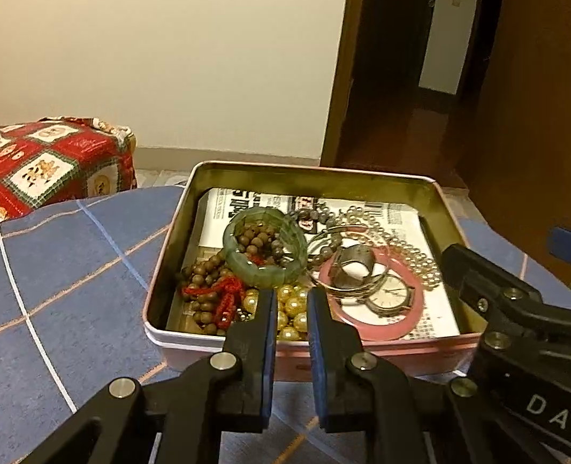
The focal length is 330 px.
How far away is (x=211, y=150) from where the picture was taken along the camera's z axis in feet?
4.481

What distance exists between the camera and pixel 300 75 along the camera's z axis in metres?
1.158

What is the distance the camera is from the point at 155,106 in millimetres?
1219

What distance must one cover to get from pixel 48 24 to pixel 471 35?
3156 mm

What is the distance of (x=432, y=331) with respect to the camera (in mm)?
201

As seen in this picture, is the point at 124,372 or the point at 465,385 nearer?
the point at 465,385

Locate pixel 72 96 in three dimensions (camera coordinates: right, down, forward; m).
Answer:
(-0.951, -0.583, 1.146)

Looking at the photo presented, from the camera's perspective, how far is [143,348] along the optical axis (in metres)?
0.181

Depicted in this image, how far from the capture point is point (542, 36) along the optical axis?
32.16 inches

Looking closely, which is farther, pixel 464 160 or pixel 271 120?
pixel 464 160

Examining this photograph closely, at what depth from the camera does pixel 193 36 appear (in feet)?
3.400

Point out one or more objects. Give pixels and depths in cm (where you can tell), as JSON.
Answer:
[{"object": "green bangle", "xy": [267, 247]}, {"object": "pink bangle", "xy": [391, 321]}, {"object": "blue cloth", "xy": [34, 324], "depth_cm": 17.0}, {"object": "pink metal tin", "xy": [316, 174], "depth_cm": 25.6}]

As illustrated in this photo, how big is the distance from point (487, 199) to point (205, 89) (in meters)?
1.352

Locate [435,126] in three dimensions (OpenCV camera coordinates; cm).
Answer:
(115.0, -79.5, 223.2)

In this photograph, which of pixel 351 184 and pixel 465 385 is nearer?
pixel 465 385

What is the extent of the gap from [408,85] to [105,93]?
99.43 inches

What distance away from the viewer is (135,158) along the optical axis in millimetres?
1376

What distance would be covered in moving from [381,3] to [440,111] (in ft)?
3.598
